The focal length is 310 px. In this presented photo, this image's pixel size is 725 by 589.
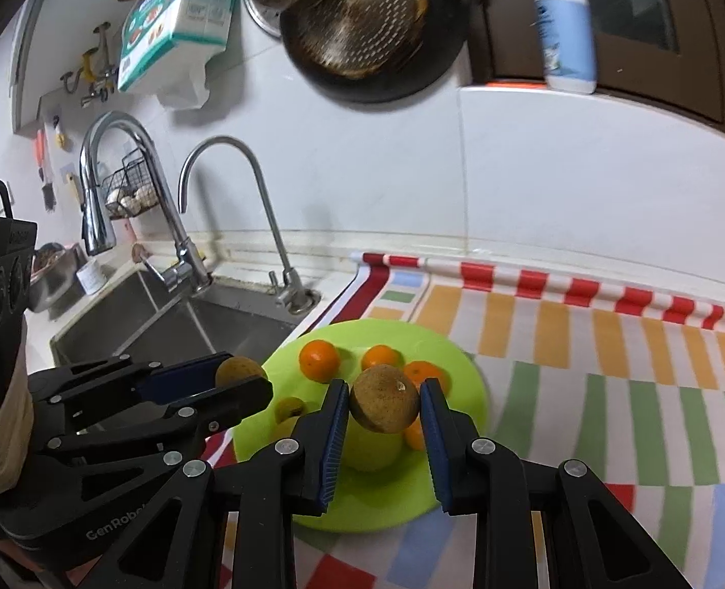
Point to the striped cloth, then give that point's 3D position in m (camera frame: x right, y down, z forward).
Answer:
(607, 386), at (0.230, 0.086, 0.219)

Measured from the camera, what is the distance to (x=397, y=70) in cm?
26.0

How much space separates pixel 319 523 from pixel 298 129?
44.4 cm

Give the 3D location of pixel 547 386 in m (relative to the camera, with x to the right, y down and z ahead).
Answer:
(0.168, 0.084, 0.241)

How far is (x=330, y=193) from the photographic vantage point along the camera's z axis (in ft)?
1.410

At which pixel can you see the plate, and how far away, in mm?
[460, 364], 266 mm

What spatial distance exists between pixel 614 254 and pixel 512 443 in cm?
25.6

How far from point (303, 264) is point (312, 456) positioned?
0.451m

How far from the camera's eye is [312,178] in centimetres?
42.7

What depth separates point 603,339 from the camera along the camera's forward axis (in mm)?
266

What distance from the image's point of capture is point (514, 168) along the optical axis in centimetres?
29.4

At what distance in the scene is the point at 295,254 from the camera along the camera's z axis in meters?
0.514

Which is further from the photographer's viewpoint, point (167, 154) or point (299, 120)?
point (167, 154)

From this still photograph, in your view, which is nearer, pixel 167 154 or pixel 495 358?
pixel 495 358

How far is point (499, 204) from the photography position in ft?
1.069

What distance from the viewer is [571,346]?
27.1 cm

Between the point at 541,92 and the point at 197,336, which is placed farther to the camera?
the point at 197,336

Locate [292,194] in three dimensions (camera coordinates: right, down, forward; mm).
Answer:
(-110, -154, 462)

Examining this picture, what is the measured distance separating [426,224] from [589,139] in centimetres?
22.9
